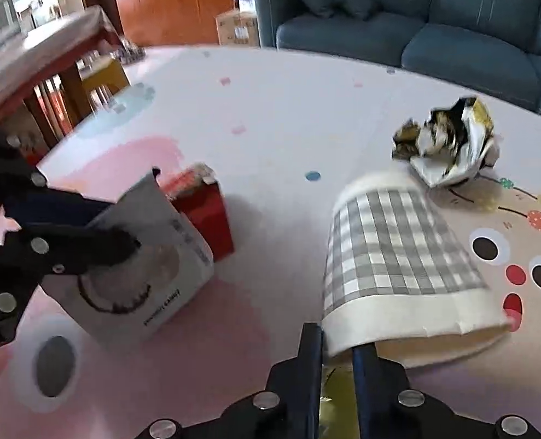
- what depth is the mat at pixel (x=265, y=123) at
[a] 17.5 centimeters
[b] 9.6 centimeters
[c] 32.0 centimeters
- c
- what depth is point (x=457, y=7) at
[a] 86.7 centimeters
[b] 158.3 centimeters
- b
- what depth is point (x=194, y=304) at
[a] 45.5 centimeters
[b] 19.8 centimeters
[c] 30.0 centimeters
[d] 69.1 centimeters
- b
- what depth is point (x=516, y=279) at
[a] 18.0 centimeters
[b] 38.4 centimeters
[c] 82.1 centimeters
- a
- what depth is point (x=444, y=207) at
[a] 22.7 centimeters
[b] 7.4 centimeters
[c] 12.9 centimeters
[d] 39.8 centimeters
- a
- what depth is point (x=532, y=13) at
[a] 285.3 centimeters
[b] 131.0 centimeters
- b
